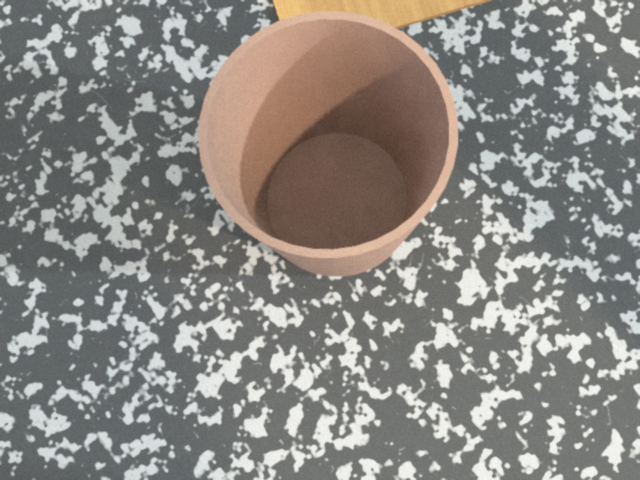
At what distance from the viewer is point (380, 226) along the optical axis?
52.2cm

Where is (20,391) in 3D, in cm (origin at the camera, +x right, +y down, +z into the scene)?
(-11.7, 5.9, 51.8)

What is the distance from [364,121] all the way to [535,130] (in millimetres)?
71

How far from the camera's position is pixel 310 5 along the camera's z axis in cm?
54.8

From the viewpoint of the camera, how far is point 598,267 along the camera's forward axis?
0.518 meters

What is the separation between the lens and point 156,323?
521 millimetres

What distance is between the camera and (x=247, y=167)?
498mm

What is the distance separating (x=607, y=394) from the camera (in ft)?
1.660

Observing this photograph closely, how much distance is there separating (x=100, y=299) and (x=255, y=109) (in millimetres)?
103

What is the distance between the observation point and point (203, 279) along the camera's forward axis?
1.722ft

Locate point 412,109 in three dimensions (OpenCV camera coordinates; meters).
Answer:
(0.034, -0.048, 0.482)

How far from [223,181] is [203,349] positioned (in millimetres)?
90

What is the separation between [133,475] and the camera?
0.507 meters

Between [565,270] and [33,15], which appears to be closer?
[565,270]

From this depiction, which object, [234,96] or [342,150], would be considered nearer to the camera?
[234,96]

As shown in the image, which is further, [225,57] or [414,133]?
[225,57]

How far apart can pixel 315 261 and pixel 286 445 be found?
0.092 metres
